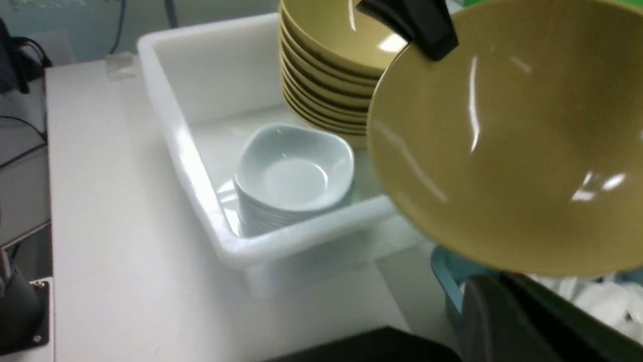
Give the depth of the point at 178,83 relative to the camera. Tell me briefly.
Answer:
Looks like 66.7 cm.
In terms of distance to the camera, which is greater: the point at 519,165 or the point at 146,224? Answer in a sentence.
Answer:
The point at 146,224 is farther.
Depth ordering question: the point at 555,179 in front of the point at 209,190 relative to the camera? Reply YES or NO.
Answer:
YES
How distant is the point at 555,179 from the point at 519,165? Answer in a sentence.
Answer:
I'd say 2.4 cm.
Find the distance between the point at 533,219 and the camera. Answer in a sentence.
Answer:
It's 28.5 cm away.
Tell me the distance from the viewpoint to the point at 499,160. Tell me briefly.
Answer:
About 31.6 cm.
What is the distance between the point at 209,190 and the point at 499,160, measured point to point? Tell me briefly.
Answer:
Best guess: 26.7 cm.
